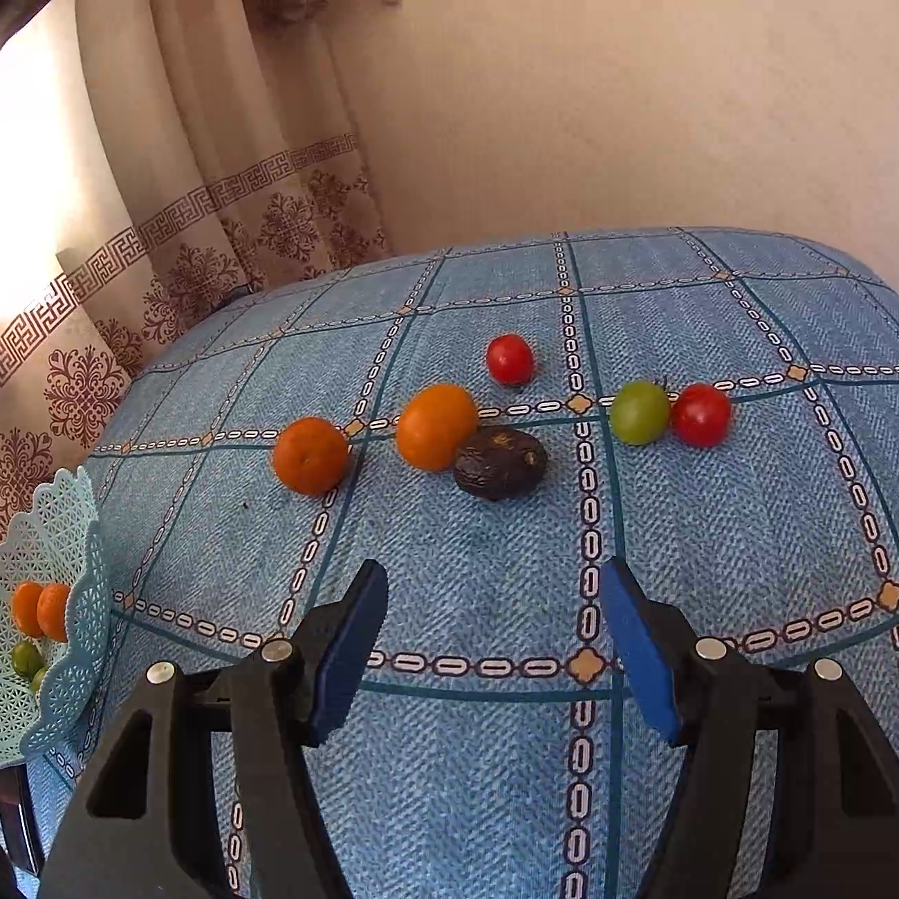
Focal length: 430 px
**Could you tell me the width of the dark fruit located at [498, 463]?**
0.035 m

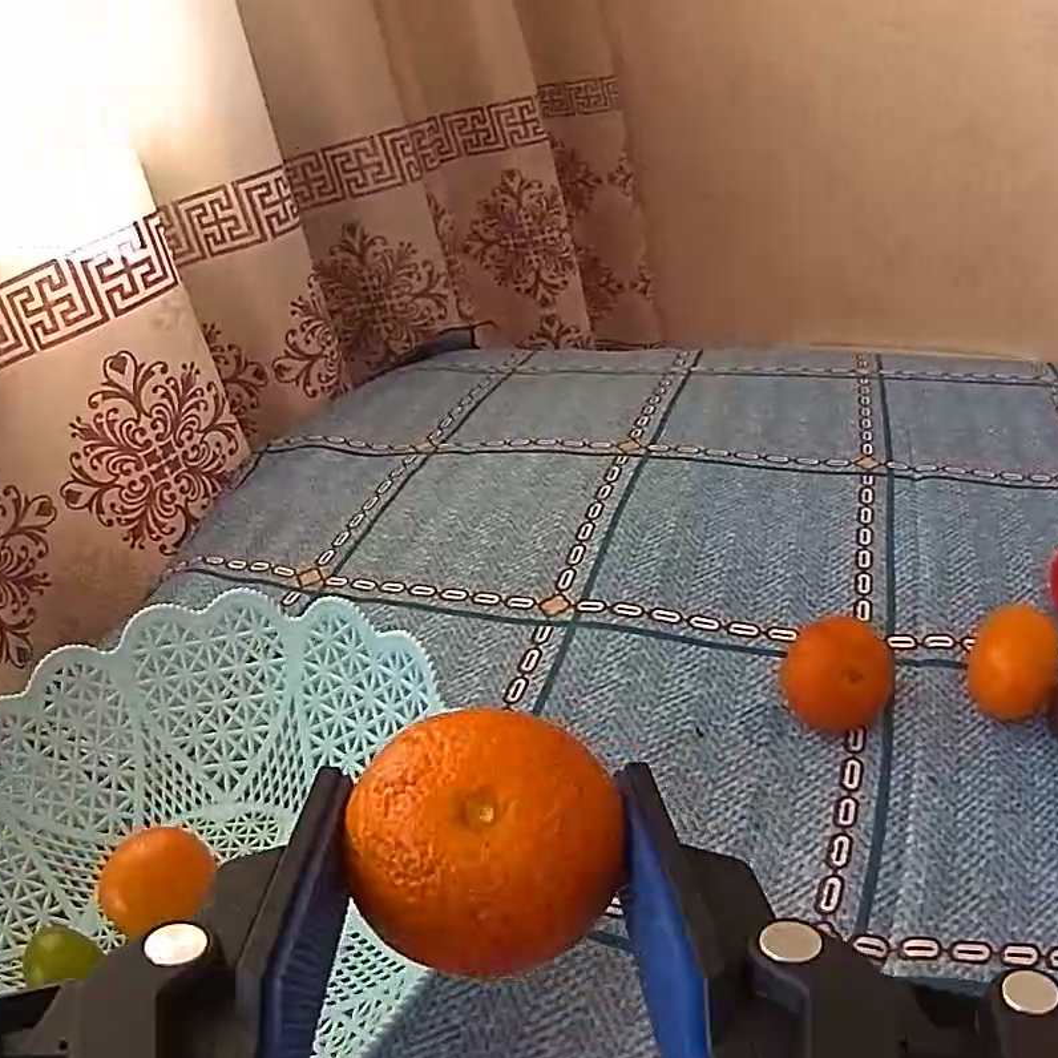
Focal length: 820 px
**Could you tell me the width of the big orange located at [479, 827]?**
0.035 m

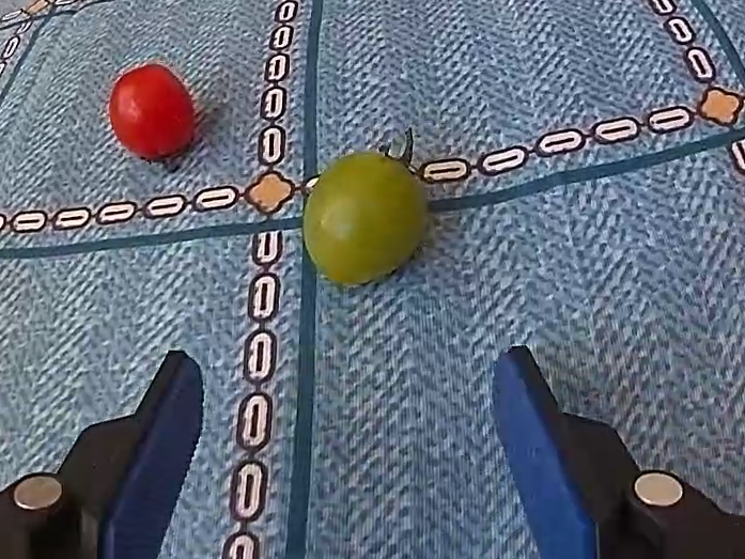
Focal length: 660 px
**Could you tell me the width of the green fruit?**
0.029 m

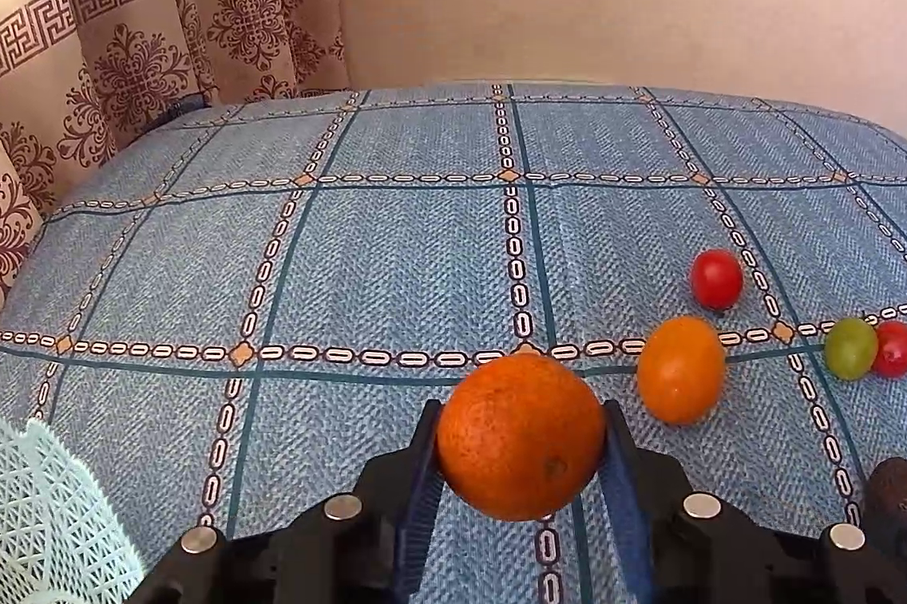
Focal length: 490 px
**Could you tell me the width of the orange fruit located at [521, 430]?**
0.035 m

